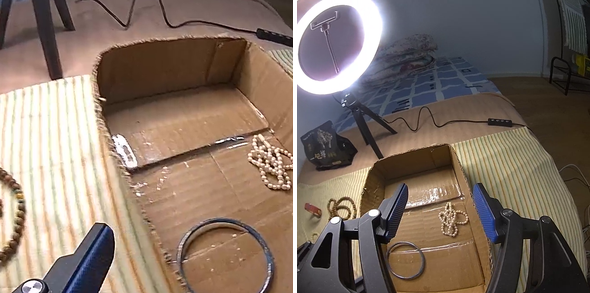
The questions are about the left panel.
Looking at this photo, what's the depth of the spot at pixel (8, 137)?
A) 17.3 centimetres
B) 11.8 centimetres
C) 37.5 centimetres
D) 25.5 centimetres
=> D
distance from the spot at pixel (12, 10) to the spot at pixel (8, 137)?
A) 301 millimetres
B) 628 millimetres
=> A
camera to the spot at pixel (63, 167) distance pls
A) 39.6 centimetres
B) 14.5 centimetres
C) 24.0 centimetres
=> C
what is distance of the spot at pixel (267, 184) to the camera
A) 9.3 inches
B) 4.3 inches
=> A
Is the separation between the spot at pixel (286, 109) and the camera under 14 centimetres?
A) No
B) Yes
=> A
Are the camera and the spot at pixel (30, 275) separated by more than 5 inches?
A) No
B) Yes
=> B
